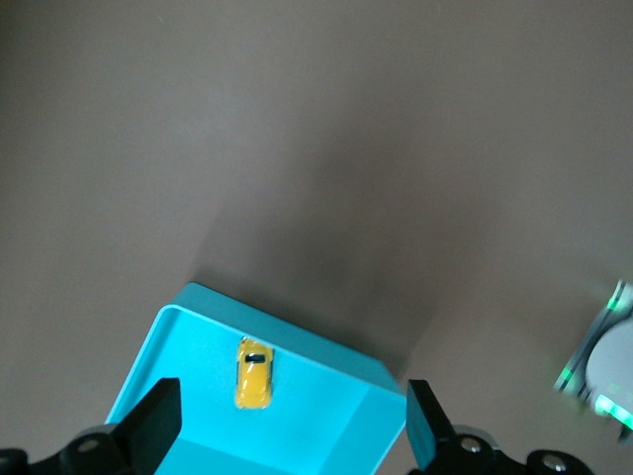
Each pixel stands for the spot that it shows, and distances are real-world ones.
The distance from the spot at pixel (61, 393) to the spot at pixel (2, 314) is 0.10 m.
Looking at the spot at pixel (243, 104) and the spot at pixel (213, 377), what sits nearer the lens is the spot at pixel (243, 104).
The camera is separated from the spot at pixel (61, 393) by 0.39 m.
